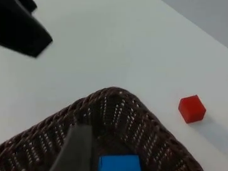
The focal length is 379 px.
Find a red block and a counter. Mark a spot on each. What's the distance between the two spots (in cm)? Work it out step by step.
Red block: pixel (192, 109), depth ≈ 57.6 cm
Counter: pixel (88, 18), depth ≈ 74.6 cm
Difference in the image plane ≈ 21.4 cm
Depth difference = 74.6 - 57.6 = 17.0 cm
Distance = √(difference in the image plane² + depth difference²) = √(21.4² + 17.0²) = 27.3 cm
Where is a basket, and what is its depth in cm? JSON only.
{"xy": [125, 122], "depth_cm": 55.2}
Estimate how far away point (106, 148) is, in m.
0.552
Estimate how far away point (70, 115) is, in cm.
51.8
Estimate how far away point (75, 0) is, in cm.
78.1
